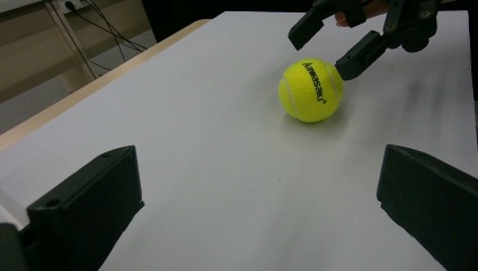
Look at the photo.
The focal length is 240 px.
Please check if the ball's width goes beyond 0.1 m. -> no
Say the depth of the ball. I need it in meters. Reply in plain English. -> Roughly 0.235 m.
